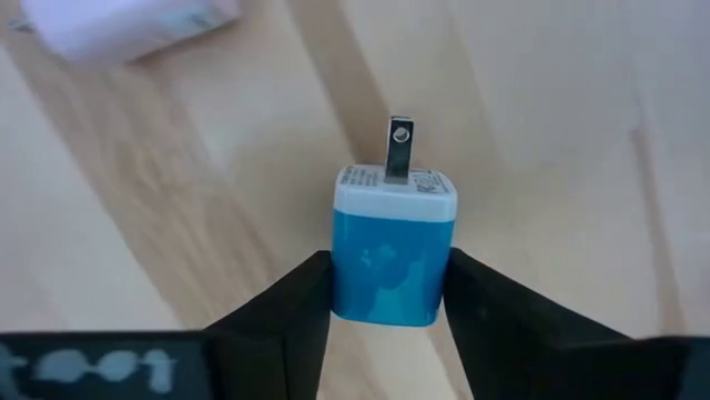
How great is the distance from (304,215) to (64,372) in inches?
3.72

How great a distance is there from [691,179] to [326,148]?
123mm

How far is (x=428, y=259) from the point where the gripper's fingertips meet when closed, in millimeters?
19

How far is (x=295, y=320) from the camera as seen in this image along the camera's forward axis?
2.50 inches

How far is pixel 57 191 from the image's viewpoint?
128 millimetres

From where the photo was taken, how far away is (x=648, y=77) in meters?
0.111

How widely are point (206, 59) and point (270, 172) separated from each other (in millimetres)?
41

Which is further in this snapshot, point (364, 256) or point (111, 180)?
point (111, 180)

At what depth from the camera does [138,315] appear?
142 millimetres

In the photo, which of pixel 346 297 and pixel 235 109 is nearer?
pixel 346 297

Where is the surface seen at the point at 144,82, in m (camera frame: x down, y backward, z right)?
(-0.040, -0.117, -0.070)

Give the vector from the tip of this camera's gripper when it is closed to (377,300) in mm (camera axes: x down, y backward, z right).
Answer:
(7, 13, -5)

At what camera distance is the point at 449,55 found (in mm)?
111

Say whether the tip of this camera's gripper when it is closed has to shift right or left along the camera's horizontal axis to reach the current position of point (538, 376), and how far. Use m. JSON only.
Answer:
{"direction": "right", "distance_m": 0.020}

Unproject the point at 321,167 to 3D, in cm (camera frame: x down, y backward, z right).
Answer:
(-1.2, -12.3, -1.2)

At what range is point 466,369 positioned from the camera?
87 millimetres

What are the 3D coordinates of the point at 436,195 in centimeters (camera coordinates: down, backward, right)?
(-0.2, -8.9, 2.0)

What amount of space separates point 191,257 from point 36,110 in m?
0.071

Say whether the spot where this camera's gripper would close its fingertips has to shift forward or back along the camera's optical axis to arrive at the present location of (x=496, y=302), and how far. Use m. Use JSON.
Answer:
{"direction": "back", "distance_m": 0.037}

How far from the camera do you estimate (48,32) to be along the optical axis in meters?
0.089

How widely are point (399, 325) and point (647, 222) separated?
0.318 ft

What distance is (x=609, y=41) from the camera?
108 mm

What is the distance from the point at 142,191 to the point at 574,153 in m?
0.149

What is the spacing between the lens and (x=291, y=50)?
112mm

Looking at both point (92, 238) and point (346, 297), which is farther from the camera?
point (92, 238)
